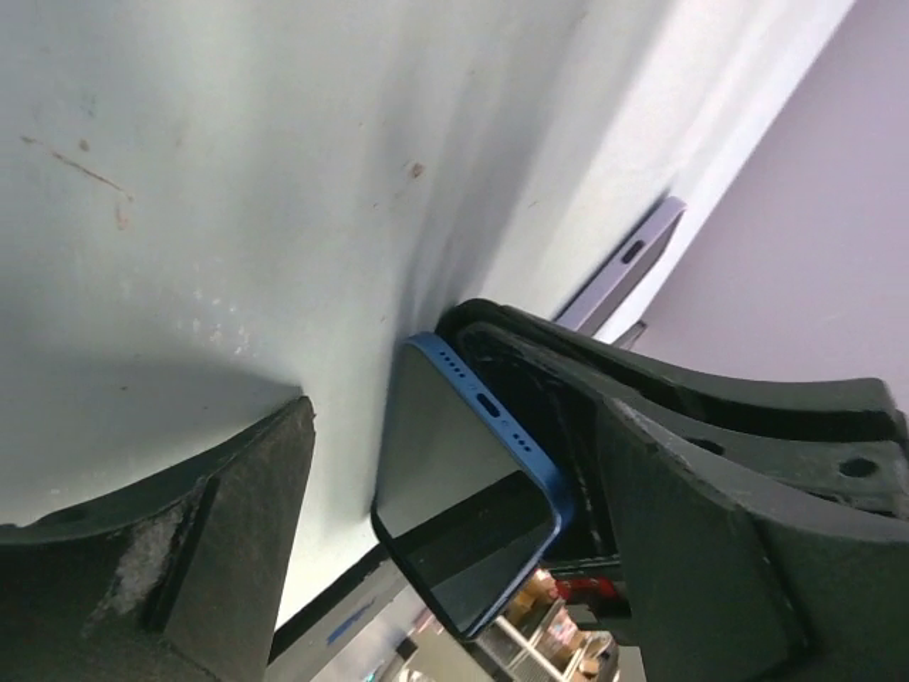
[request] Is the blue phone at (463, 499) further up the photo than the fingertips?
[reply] No.
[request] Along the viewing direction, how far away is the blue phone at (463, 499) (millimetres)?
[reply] It's roughly 189 mm from the lens.
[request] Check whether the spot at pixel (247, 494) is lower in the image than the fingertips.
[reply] Yes.
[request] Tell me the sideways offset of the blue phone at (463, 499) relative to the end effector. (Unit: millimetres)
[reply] It comes to 3 mm right.
